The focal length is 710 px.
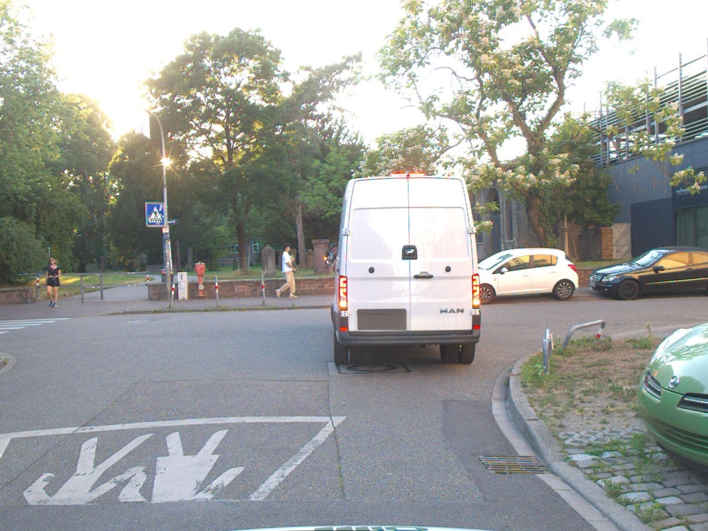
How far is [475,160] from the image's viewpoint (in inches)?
915

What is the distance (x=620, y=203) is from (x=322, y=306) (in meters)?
23.9

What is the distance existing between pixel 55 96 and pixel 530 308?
23390mm

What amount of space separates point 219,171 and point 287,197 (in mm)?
4721

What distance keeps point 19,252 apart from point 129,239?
131 feet

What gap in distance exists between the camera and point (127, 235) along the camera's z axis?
215 ft

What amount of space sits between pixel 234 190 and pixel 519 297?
21.8 meters

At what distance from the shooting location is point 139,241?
65.6 m

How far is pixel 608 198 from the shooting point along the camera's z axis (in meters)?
34.9

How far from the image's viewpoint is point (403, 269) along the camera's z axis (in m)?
9.37

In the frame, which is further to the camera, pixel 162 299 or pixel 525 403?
pixel 162 299

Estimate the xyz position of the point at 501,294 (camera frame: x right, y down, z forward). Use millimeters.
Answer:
(4520, 842, 22101)

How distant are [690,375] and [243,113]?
125 ft

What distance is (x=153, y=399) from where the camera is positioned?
7944 millimetres

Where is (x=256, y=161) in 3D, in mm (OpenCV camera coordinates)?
(-5724, -5843, 41890)

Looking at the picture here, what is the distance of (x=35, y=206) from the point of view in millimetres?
33390

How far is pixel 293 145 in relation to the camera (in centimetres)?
4356

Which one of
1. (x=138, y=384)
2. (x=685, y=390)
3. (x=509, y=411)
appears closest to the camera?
(x=685, y=390)

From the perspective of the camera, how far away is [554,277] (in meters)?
22.1

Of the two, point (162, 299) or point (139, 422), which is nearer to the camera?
point (139, 422)

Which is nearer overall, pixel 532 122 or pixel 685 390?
pixel 685 390

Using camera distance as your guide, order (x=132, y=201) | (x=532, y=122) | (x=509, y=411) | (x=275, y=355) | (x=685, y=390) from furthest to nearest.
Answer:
(x=132, y=201)
(x=532, y=122)
(x=275, y=355)
(x=509, y=411)
(x=685, y=390)

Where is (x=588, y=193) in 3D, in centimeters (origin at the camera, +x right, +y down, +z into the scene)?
(1113, -326, 3428)
